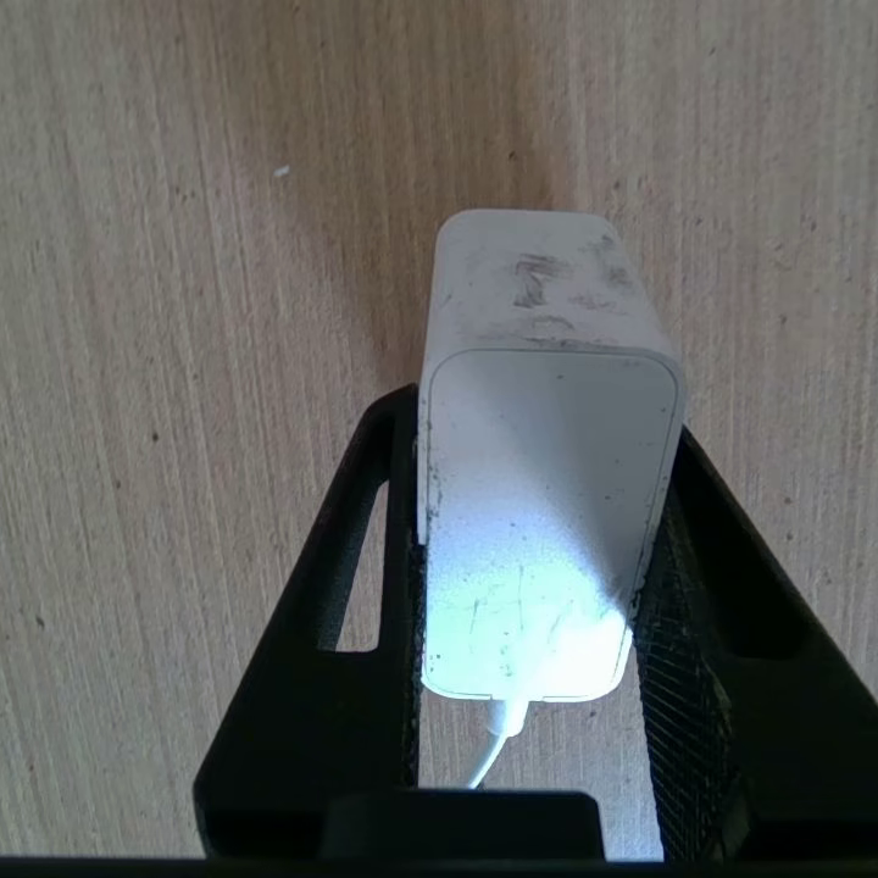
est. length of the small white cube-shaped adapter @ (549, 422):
73 mm.
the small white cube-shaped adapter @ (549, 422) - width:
31 mm.
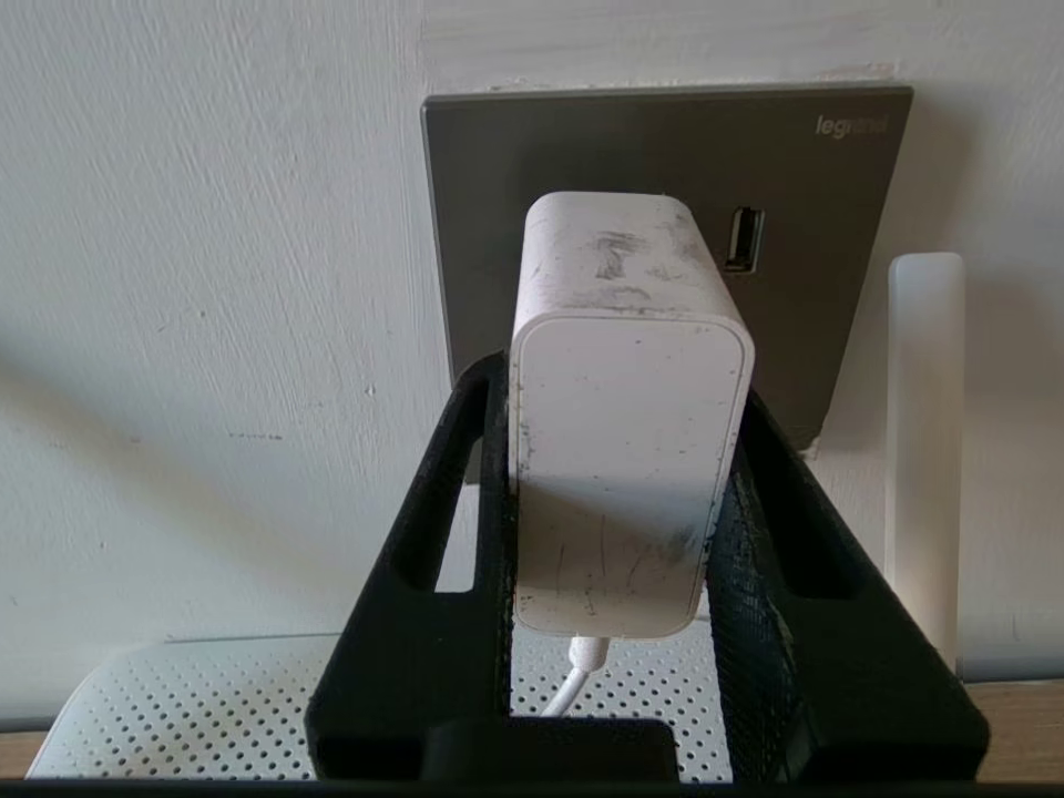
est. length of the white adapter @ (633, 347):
73 mm.
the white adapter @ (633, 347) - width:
30 mm.
